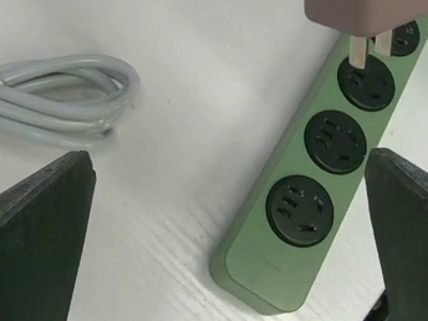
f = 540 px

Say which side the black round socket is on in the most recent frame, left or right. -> right
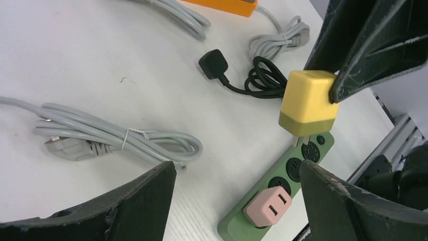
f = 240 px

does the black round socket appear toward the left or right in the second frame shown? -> right
